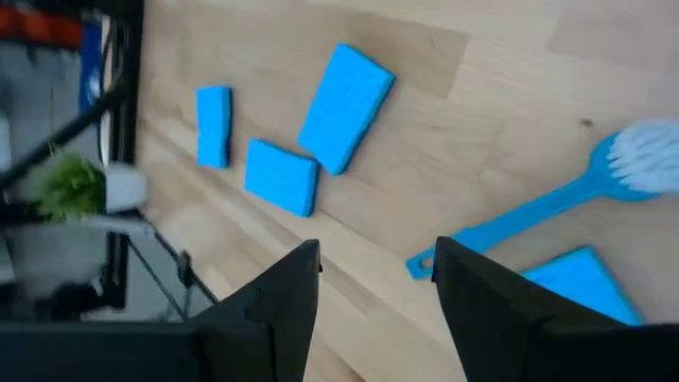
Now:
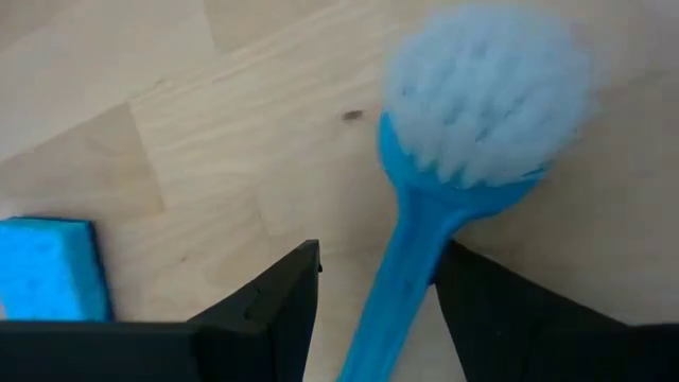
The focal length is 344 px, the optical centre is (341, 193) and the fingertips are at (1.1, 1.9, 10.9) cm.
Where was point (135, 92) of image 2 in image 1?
[479, 34]
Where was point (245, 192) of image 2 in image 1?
[499, 119]
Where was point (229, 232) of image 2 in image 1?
[473, 132]
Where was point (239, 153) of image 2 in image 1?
[513, 99]
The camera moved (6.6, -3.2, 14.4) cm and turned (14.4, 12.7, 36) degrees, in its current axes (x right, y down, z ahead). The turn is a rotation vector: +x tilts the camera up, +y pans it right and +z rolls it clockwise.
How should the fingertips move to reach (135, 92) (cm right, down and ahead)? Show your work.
In image 1: (479, 34)
Lens distortion: small
With the camera's turn undone = (479, 34) rotated by (-14.4, -12.7, -36) degrees = (313, 107)
Disparity in x = 313 - 135 = 178 px
Pixels from centre = 313 - 341 = -28 px
Depth = (focal length * move right - pixels from centre * move ahead) / disparity = (344 * 6.6 - (-28) * 14.4) / 178 = (2270.4 - (-403.2)) / 178 = 2673.6 / 178 = 15.0 cm
Right of the camera = (x - centre x) * depth / focal length = (135 - 341) * 15.0 / 344 = -9.0 cm
Down from the camera = (y - centre y) * depth / focal length = (92 - 193) * 15.0 / 344 = -4.4 cm
Offset = (right, down, depth) - fingertips = (-9.0, -4.4, 15.0) - (1.1, 1.9, 10.9) = (-10.1, -6.3, 4.1) cm
Between the fingers? no
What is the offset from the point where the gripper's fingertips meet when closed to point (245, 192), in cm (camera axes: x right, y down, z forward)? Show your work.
In image 1: (499, 119)
Lens distortion: small
With the camera's turn undone = (499, 119) rotated by (-14.4, -12.7, -36) degrees = (373, 155)
Disparity in x = 373 - 245 = 128 px
Pixels from centre = 373 - 341 = 32 px
Depth = (focal length * move right - pixels from centre * move ahead) / disparity = (344 * 6.6 - 32 * 14.4) / 128 = (2270.4 - 460.8) / 128 = 1809.6 / 128 = 14.1 cm
Right of the camera = (x - centre x) * depth / focal length = (245 - 341) * 14.1 / 344 = -3.9 cm
Down from the camera = (y - centre y) * depth / focal length = (192 - 193) * 14.1 / 344 = 0.0 cm
Offset = (right, down, depth) - fingertips = (-3.9, 0.0, 14.1) - (1.1, 1.9, 10.9) = (-5.0, -1.9, 3.2) cm
Between the fingers? no
